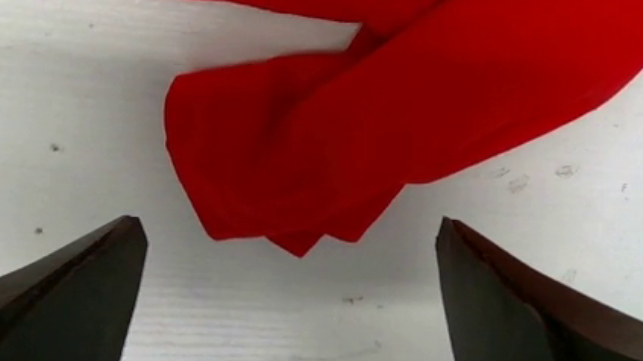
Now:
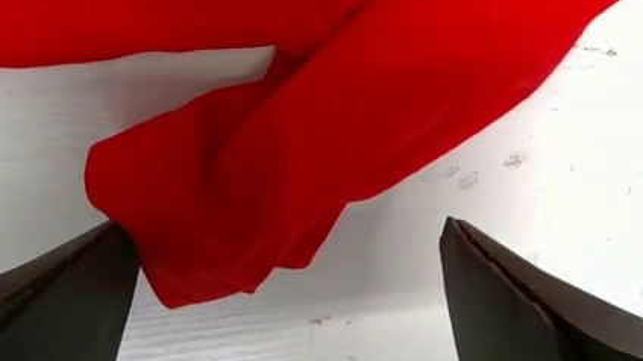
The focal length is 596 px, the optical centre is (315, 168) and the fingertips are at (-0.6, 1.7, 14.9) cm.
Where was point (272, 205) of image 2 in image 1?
[330, 173]
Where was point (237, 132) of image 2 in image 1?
[311, 98]
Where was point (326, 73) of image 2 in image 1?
[402, 55]
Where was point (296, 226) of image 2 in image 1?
[348, 198]
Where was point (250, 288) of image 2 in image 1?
[298, 251]
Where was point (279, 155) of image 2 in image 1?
[345, 126]
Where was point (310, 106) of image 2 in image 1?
[381, 84]
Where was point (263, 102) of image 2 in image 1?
[340, 73]
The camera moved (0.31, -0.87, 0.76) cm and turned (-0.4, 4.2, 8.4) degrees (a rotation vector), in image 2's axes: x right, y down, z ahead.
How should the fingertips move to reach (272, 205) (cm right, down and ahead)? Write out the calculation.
Same point in image 1: (330, 173)
Lens distortion: small
With the camera's turn undone = (330, 173) rotated by (0.4, -4.2, -8.4) degrees = (287, 170)
Parallax in y = 170 - 205 = -35 px
Pixels from centre = 170 - 168 = 2 px
Depth = (focal length * move down - pixels from centre * move ahead) / parallax = (596 * (-0.87) - 2 * 0.76) / (-35) = (-518.52 - 1.52) / (-35) = -520.04 / (-35) = 14.9 cm
Right of the camera = (x - centre x) * depth / focal length = (272 - 315) * 14.9 / 596 = -1.1 cm
Down from the camera = (y - centre y) * depth / focal length = (205 - 168) * 14.9 / 596 = 0.9 cm
Offset = (right, down, depth) - fingertips = (-1.1, 0.9, 14.9) - (-0.6, 1.7, 14.9) = (-0.5, -0.8, 0.0) cm
Between the fingers? maybe
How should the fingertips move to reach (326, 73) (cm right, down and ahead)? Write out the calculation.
Same point in image 1: (402, 55)
Lens distortion: small
With the camera's turn undone = (402, 55) rotated by (0.4, -4.2, -8.4) degrees = (340, 43)
Parallax in y = 43 - 73 = -30 px
Pixels from centre = 43 - 168 = -125 px
Depth = (focal length * move down - pixels from centre * move ahead) / parallax = (596 * (-0.87) - (-125) * 0.76) / (-30) = (-518.52 - (-95)) / (-30) = -423.52 / (-30) = 14.1 cm
Right of the camera = (x - centre x) * depth / focal length = (326 - 315) * 14.1 / 596 = 0.3 cm
Down from the camera = (y - centre y) * depth / focal length = (73 - 168) * 14.1 / 596 = -2.2 cm
Offset = (right, down, depth) - fingertips = (0.3, -2.2, 14.1) - (-0.6, 1.7, 14.9) = (0.9, -3.9, -0.8) cm
Between the fingers? no
